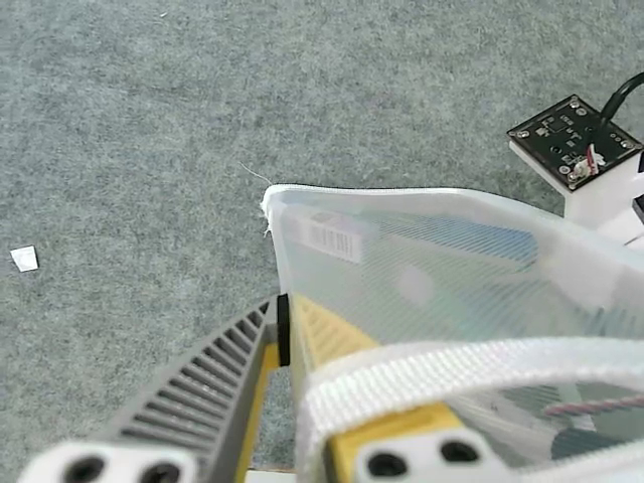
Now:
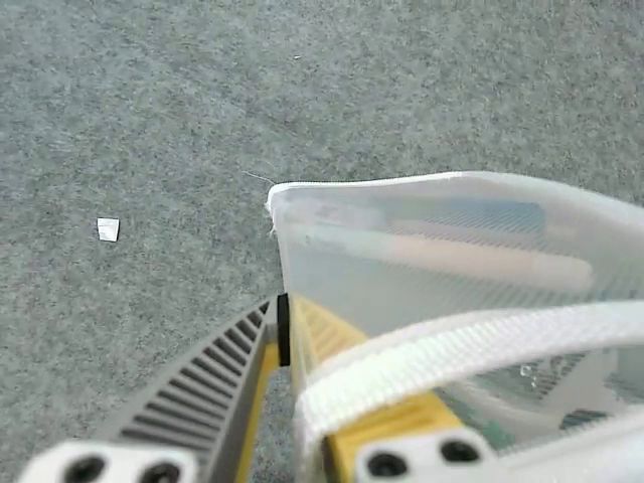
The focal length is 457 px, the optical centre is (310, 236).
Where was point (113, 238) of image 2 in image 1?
[34, 266]
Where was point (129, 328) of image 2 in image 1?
[81, 350]
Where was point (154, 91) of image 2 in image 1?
[24, 100]
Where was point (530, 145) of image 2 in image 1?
[439, 31]
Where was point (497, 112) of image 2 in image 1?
[394, 6]
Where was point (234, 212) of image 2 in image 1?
[150, 200]
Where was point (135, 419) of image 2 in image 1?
on the gripper
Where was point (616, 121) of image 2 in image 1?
out of view
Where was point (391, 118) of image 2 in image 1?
[284, 48]
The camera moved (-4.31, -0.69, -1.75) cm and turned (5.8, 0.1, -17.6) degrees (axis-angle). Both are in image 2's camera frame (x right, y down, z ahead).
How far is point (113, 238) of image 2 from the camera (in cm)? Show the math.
In image 1: (34, 266)
Lens distortion: small
Without the rotation = (34, 266) rotated by (-5.8, -0.1, 17.6) degrees = (29, 226)
Disparity in x = 29 - 113 = -84 px
Pixels from centre = 29 - 310 = -281 px
Depth = (focal length * move right - pixels from centre * move ahead) / disparity = (457 * (-4.31) - (-281) * (-1.75)) / (-84) = (-1969.67 - 491.75) / (-84) = -2461.42 / (-84) = 29.3 cm
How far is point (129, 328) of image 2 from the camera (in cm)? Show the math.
In image 1: (81, 350)
Lens distortion: small
Without the rotation = (81, 350) rotated by (-5.8, -0.1, 17.6) degrees = (43, 322)
Disparity in x = 43 - 129 = -86 px
Pixels from centre = 43 - 310 = -267 px
Depth = (focal length * move right - pixels from centre * move ahead) / disparity = (457 * (-4.31) - (-267) * (-1.75)) / (-86) = (-1969.67 - 467.25) / (-86) = -2436.92 / (-86) = 28.3 cm
